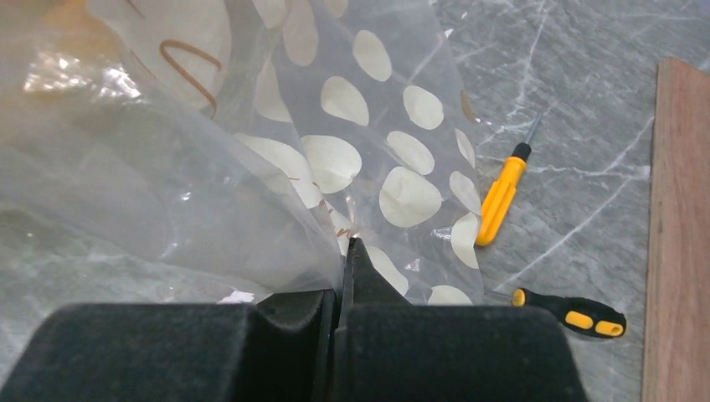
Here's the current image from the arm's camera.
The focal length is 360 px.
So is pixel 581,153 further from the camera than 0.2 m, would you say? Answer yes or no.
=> yes
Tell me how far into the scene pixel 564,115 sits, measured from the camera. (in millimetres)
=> 345 mm
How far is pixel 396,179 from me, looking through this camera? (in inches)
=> 10.9 in
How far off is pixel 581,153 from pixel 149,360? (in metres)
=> 0.380 m
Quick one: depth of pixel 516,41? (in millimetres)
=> 360 mm
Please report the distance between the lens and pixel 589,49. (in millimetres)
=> 378 mm
